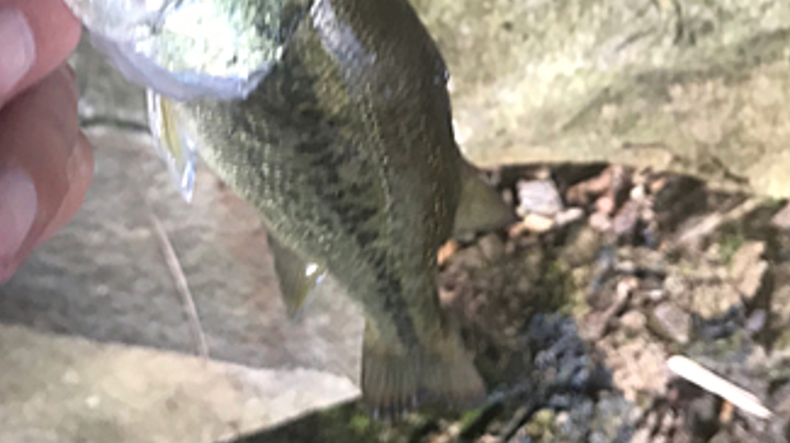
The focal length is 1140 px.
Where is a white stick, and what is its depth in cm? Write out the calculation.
Location: (718, 385)
Endpoints: (669, 359), (771, 417)
Size in pixels = √((771 − 669)² + (417 − 359)²) = 117 px
Physical size ≈ 4.4 cm
Depth = focal length × physical size / size in pixels = 1140 × 4.4 / 117 = 42.9 cm
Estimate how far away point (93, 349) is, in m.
0.442
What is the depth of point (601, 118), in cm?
43.5
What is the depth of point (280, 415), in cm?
44.2
